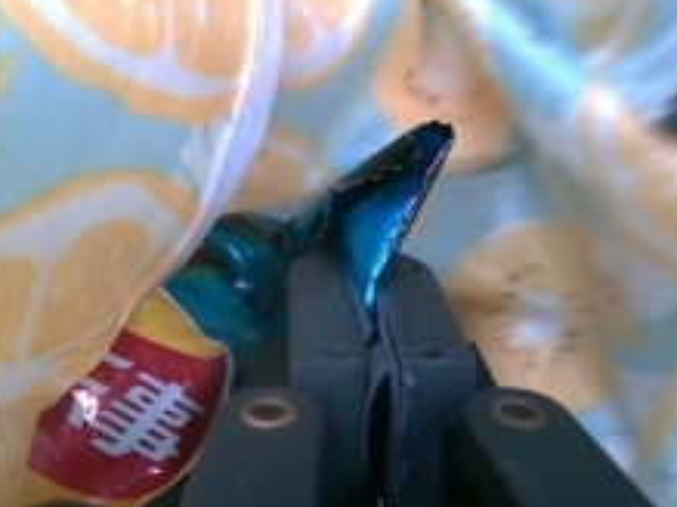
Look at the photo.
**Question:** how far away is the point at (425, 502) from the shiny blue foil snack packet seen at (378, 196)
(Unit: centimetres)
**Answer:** approximately 4.8 cm

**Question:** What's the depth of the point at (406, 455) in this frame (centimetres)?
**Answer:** approximately 8.3 cm

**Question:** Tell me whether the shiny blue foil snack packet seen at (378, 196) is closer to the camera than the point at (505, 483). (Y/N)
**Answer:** N

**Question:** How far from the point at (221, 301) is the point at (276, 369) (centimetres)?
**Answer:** approximately 4.3 cm

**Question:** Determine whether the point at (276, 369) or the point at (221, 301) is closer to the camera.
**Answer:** the point at (276, 369)

